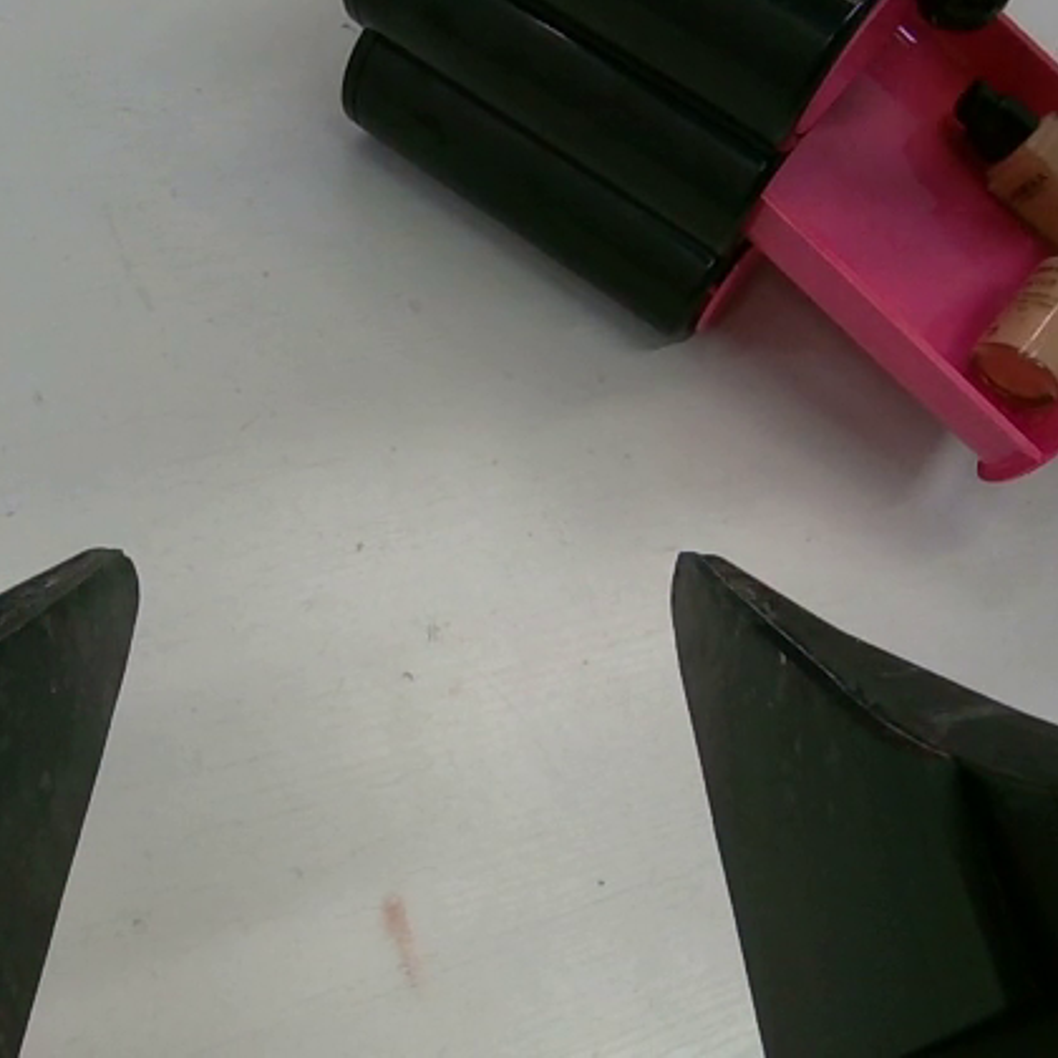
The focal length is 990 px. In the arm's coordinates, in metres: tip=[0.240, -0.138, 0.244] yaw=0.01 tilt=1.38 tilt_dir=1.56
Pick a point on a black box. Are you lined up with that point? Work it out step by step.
Black box: at (631, 1)
Where the gripper would land if lowered straight down: (352, 818)
Gap right in the image ≈ 0.075 m
Gap up in the image ≈ 0.231 m
Image right, in the arm's axes = (cos(yaw), sin(yaw)) = (cos(0.01), sin(0.01)) = (1.000, 0.010)
Image up, in the arm's axes = (-sin(yaw), cos(yaw)) = (-0.010, 1.000)
Move = gap right · image right + gap up · image up = 0.075 · (1.000, 0.010) + 0.231 · (-0.010, 1.000) = (0.073, 0.232) m
Goal = tip + move = (0.240, -0.138) + (0.073, 0.232) = (0.313, 0.094) m
Distance to move = √(0.073² + 0.232²) = 0.243 m
Lined up (within 0.02 m)? 0.243 ≥ 0.02, so no
